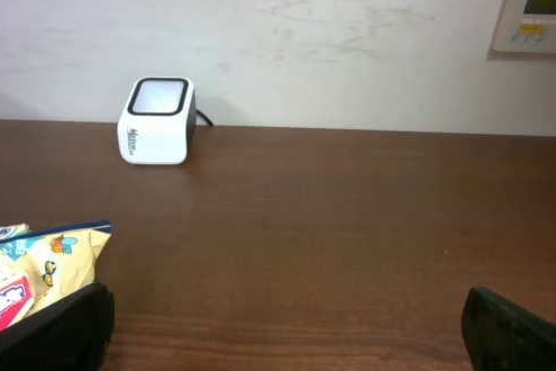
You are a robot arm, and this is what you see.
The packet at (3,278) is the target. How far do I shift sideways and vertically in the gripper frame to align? left by 19.5 cm and down by 10.0 cm
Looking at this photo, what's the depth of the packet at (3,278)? about 24.8 cm
